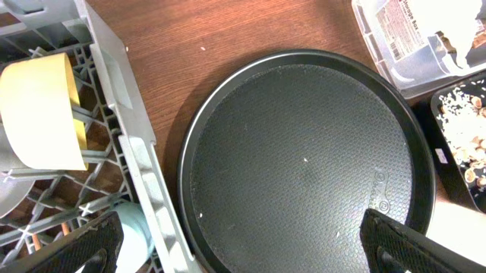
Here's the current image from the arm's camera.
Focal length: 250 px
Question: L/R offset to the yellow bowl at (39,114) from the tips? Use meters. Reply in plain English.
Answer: The off-center distance of the yellow bowl at (39,114) from the gripper centerline is 0.164 meters to the left.

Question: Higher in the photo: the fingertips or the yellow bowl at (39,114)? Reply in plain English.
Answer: The yellow bowl at (39,114) is higher in the photo.

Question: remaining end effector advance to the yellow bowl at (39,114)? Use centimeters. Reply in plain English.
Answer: The forward offset of the yellow bowl at (39,114) from the gripper's fingertips along the tool axis is 11.4 centimeters.

